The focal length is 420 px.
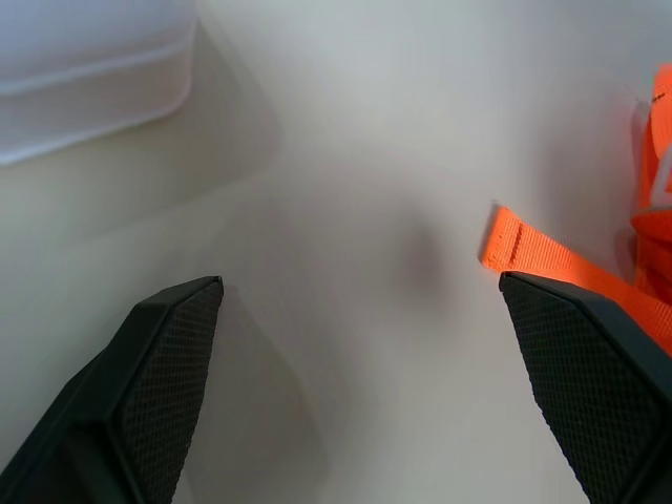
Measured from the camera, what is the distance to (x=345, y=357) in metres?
0.11

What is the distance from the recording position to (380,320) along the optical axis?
0.371ft

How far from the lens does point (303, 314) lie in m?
0.11

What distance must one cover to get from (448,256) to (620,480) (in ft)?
0.25

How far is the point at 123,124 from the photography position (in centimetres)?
9.9

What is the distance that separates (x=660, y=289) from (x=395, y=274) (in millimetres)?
101

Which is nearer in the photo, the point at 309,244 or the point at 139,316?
the point at 139,316

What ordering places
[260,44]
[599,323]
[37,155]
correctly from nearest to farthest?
1. [599,323]
2. [37,155]
3. [260,44]

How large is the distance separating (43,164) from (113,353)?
55mm

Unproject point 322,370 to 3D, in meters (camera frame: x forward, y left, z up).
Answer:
(0.103, 0.002, -0.029)

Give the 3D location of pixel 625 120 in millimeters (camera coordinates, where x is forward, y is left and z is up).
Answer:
(198, -143, 64)

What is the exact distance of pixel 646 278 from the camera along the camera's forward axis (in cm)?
15.0

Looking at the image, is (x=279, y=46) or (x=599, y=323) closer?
(x=599, y=323)

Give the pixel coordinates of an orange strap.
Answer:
(558, 264)

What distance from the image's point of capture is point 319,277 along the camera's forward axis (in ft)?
0.36

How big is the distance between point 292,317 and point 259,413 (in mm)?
24

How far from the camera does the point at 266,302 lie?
10.3cm

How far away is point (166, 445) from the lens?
6.7cm
